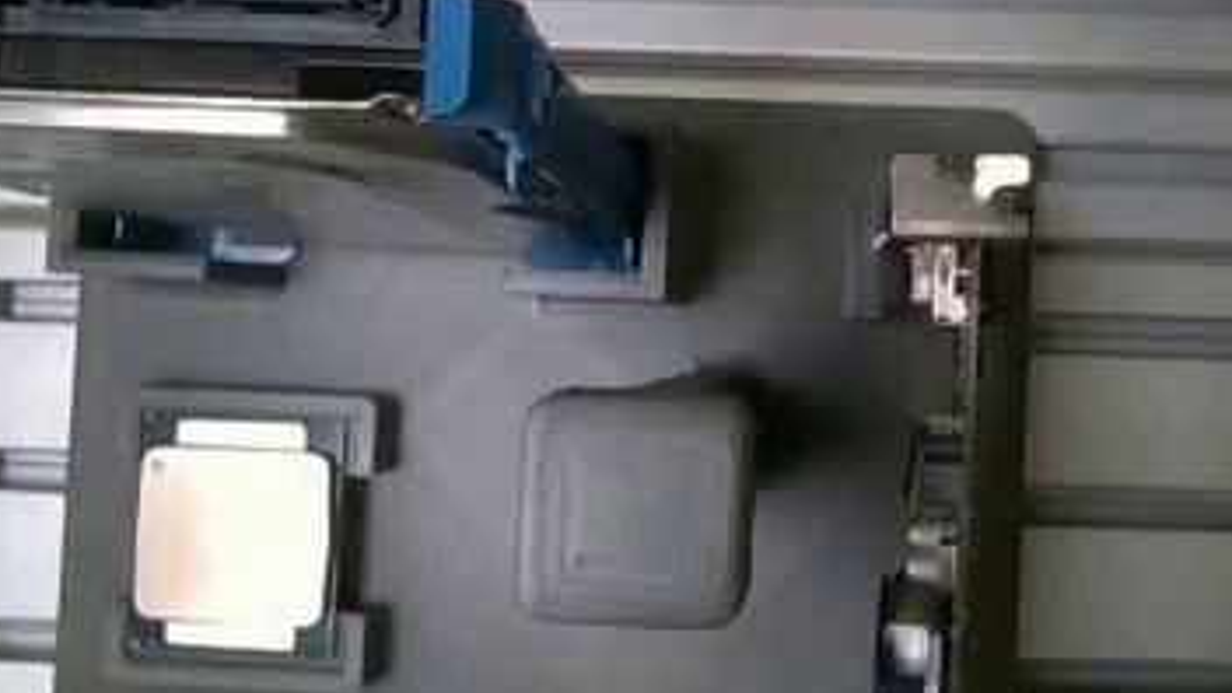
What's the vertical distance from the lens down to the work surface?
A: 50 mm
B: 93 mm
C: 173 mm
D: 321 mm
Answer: D: 321 mm
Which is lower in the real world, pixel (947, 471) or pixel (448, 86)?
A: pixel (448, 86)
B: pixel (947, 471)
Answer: B: pixel (947, 471)
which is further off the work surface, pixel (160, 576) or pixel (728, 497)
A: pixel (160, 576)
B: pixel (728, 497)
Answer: B: pixel (728, 497)
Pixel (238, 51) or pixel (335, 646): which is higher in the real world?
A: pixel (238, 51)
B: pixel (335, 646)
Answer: A: pixel (238, 51)
